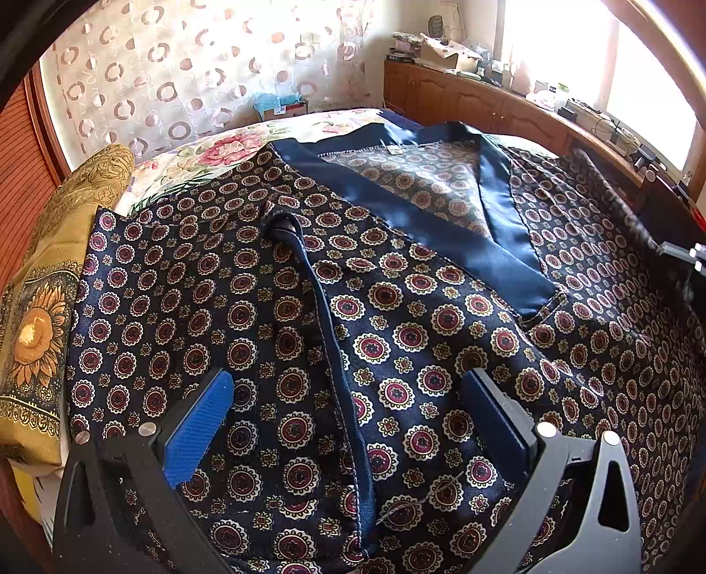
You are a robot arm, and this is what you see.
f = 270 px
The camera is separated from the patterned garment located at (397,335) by 11.3 cm.
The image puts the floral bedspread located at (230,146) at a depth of 84.0 cm.
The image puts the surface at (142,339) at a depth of 11.2 cm.
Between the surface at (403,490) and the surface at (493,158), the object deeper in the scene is the surface at (493,158).
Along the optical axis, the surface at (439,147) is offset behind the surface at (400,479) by 14.8 cm.
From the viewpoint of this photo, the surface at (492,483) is 7.3 cm away.
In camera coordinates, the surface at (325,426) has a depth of 9.2 cm.
